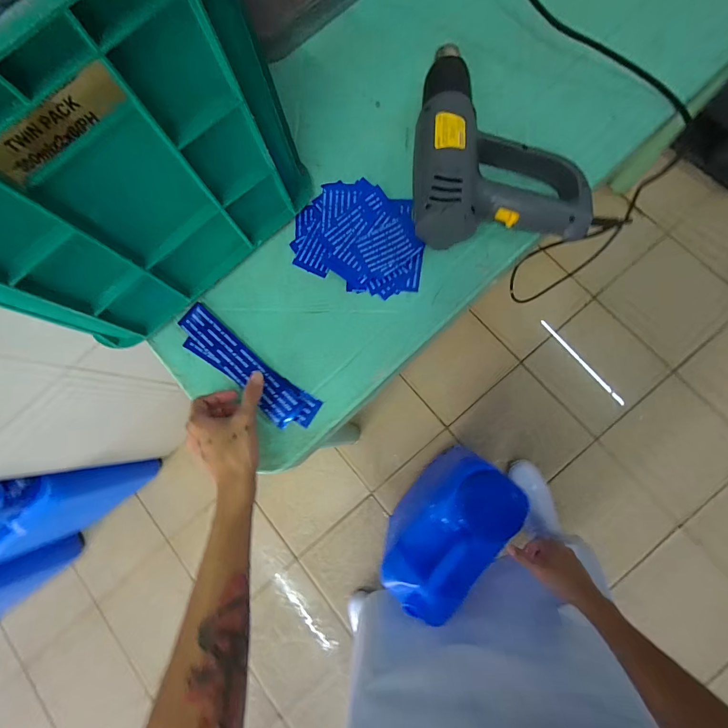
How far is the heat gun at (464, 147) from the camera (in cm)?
44.6
